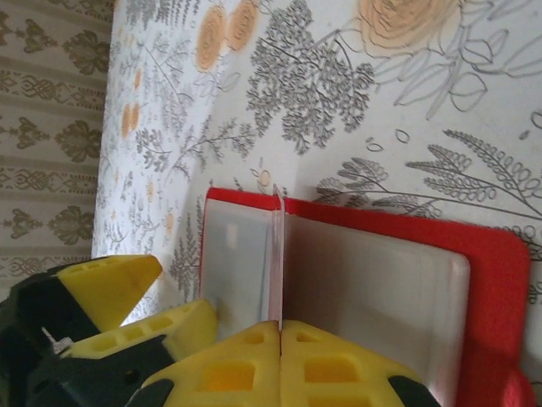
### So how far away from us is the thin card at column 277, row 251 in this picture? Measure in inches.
5.1 in

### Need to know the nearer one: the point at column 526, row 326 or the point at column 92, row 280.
the point at column 526, row 326

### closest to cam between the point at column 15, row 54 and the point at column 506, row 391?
the point at column 506, row 391

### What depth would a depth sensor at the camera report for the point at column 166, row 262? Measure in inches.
10.4 in

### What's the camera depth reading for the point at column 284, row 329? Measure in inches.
3.3 in

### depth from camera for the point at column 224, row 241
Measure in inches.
6.6 in

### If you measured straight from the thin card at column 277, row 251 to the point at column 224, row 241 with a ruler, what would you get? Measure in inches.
1.8 in

